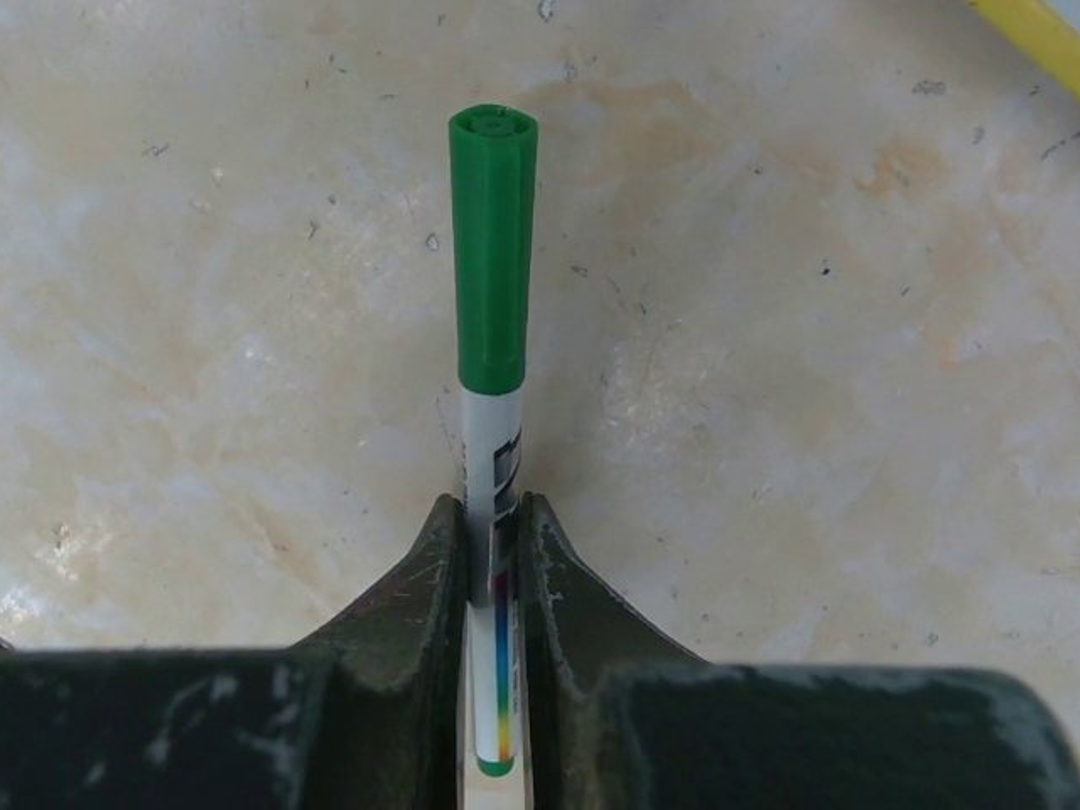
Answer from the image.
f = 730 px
> Judging by the image, how wide do you think the green cap @ 491,130 is? Report lengths in cm. Round it. Write numbers in words.
one centimetre
